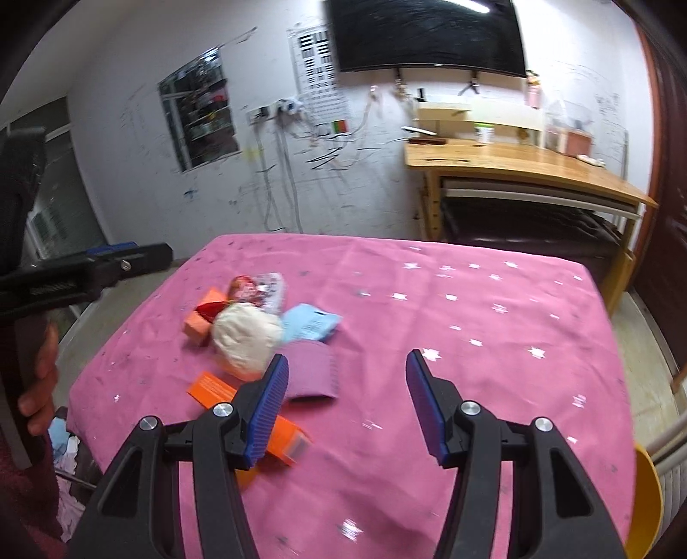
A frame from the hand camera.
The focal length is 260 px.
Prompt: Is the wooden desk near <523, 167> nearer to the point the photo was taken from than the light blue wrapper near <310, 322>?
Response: No.

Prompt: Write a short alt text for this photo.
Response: A robot gripper reaches over a pink, star-patterned tablecloth with a small pile of colorful items on it.

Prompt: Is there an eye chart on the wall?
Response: Yes, an eye chart hangs on the wall.

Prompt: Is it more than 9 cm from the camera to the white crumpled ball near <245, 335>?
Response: Yes.

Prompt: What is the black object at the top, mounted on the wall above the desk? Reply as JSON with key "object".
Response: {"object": "flat-screen TV"}

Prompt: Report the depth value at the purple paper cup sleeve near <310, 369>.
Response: Roughly 17.5 cm from the viewpoint.

